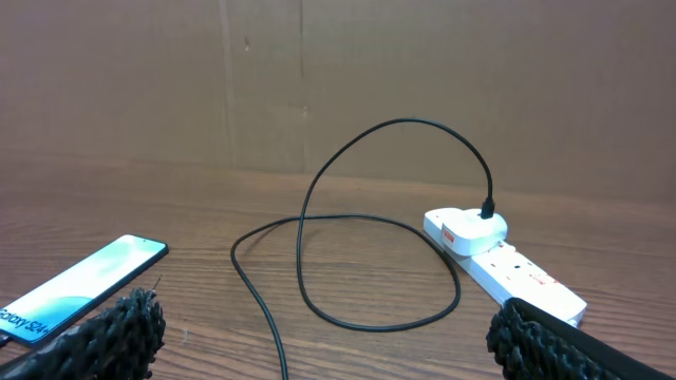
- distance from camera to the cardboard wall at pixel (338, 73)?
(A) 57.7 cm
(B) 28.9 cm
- (A) 57.7 cm
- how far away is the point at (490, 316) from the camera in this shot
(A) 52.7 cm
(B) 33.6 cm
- (B) 33.6 cm
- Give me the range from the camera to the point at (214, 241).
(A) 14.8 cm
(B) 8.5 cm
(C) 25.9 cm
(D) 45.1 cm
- (D) 45.1 cm
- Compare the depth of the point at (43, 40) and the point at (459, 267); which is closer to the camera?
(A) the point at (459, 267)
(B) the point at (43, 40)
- (A) the point at (459, 267)
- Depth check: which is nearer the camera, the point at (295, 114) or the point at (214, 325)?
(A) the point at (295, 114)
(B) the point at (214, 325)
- (B) the point at (214, 325)
